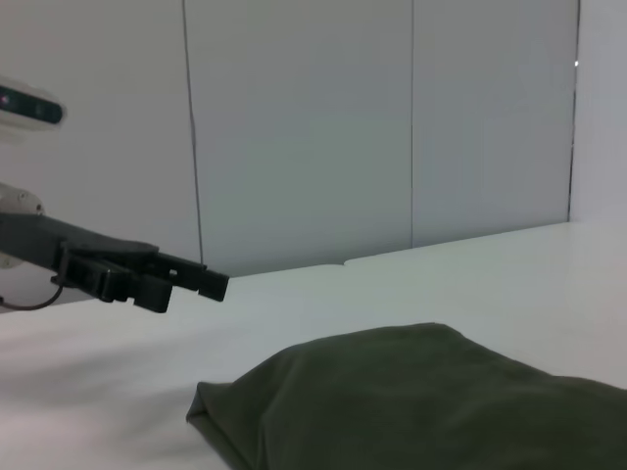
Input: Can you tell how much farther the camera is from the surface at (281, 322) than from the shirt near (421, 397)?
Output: The surface at (281, 322) is farther by 0.219 m.
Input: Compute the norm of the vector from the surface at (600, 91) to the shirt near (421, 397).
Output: Looks like 0.941 m.
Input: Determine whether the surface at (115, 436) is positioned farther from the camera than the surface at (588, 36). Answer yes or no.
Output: no
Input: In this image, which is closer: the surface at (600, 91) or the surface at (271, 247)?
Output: The surface at (271, 247) is closer to the camera.
